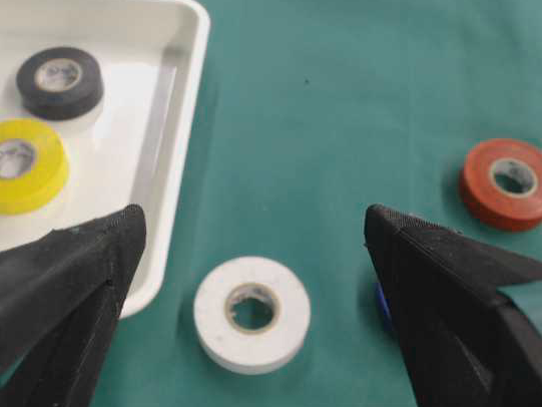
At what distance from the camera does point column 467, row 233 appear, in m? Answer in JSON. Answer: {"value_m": 0.482}
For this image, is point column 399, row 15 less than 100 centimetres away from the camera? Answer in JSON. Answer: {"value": true}
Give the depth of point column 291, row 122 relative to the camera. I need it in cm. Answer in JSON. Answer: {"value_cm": 52.4}
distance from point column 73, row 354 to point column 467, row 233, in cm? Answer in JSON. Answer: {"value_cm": 39.8}
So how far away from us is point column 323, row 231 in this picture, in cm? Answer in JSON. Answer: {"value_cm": 47.2}
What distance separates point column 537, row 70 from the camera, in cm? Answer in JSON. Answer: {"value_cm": 57.7}
